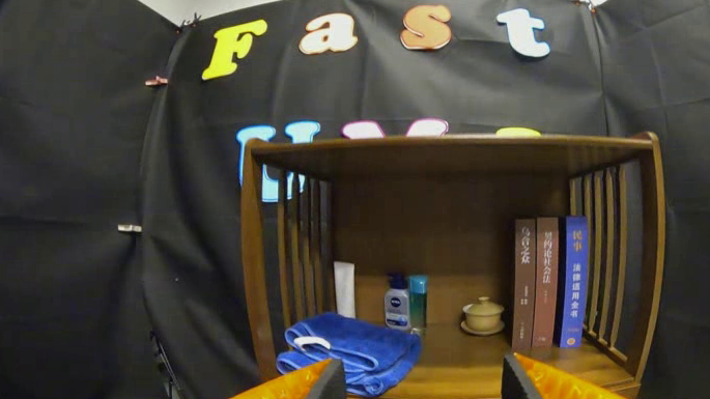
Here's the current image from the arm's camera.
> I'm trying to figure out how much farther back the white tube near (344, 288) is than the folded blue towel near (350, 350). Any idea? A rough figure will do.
242 mm
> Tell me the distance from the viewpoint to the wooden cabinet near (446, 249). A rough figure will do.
704 mm
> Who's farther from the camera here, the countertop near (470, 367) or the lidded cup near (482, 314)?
the lidded cup
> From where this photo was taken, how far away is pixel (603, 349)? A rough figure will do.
394 mm
